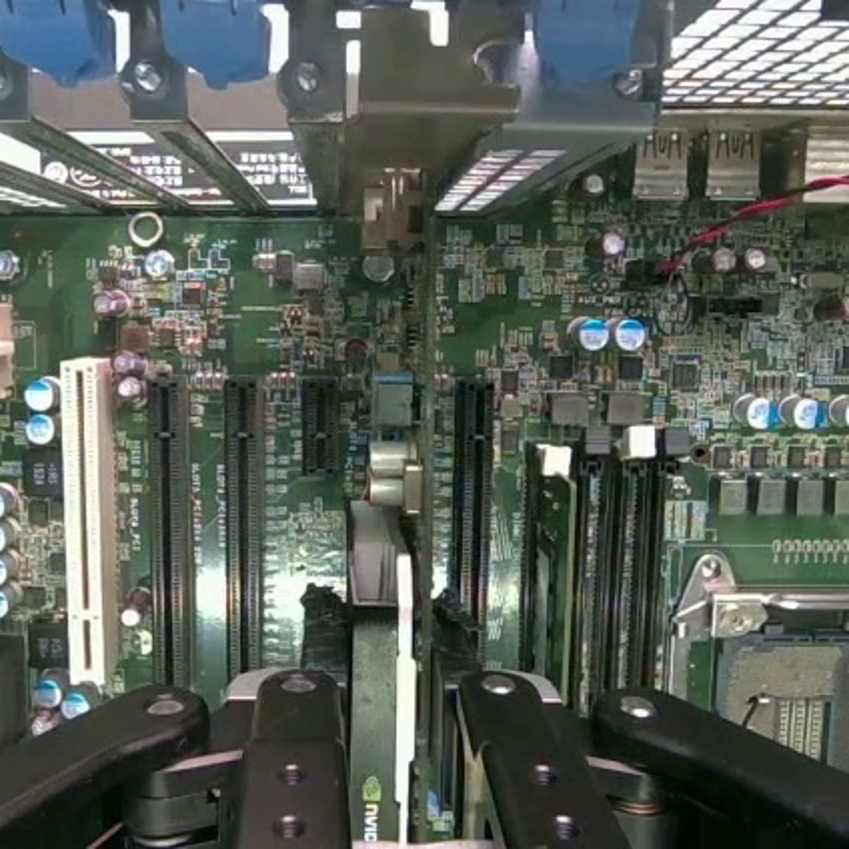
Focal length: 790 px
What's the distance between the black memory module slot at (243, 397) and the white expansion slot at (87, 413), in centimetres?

4.0 cm

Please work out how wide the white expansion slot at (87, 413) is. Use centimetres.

1.3 cm

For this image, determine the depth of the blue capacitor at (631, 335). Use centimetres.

20.4 cm

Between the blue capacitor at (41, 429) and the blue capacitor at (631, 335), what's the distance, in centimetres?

15.7 cm

